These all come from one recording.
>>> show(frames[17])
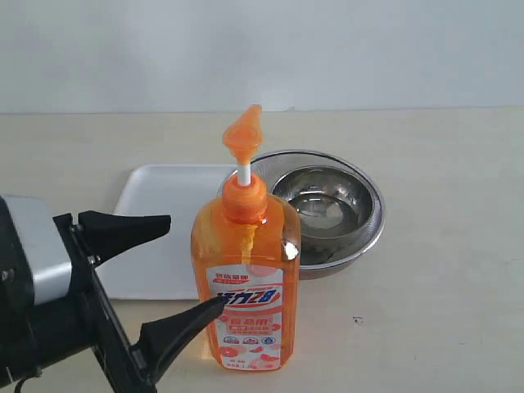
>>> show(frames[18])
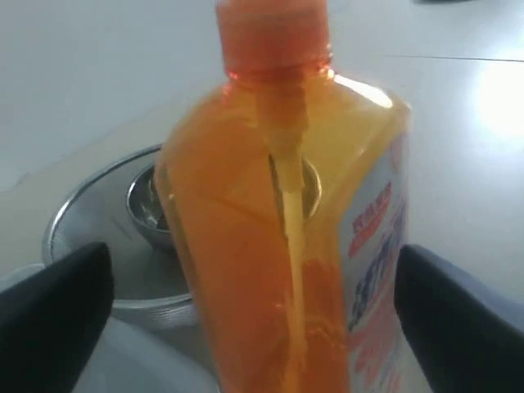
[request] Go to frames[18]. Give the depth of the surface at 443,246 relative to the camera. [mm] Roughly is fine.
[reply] about 346mm
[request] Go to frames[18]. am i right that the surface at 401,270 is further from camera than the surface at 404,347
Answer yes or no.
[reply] no
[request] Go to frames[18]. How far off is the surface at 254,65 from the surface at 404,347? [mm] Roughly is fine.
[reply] about 237mm
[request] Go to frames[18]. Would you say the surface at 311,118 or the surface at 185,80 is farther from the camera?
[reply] the surface at 185,80
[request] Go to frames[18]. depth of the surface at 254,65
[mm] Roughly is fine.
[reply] about 122mm
